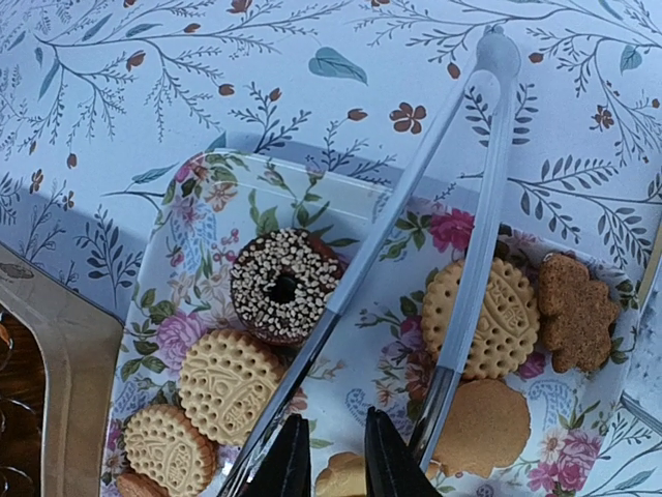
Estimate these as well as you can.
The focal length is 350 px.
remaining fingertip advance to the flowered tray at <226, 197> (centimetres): 8.4
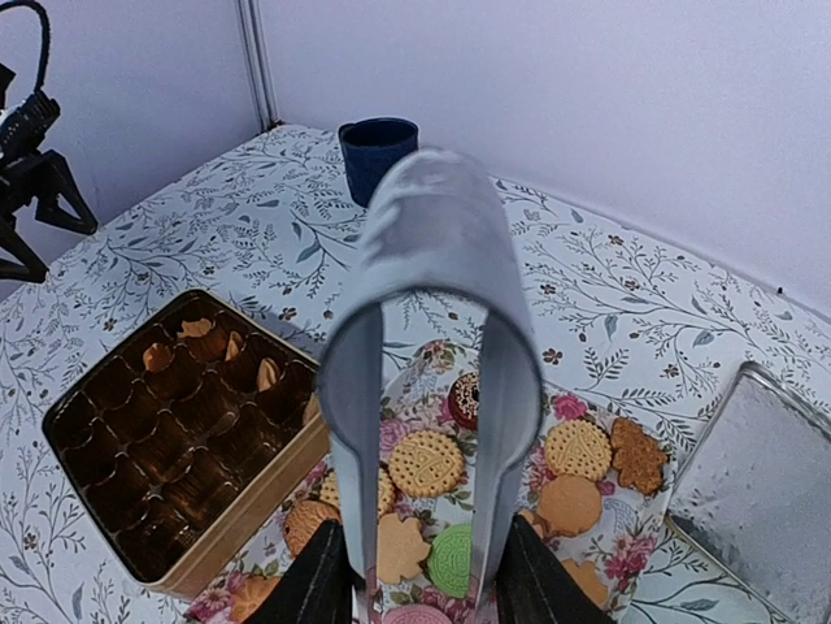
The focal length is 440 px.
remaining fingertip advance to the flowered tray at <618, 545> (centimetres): 8.5
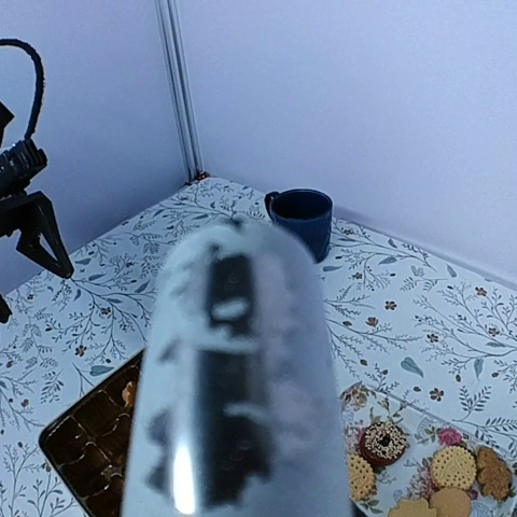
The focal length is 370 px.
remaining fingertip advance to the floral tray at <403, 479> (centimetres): 9.5
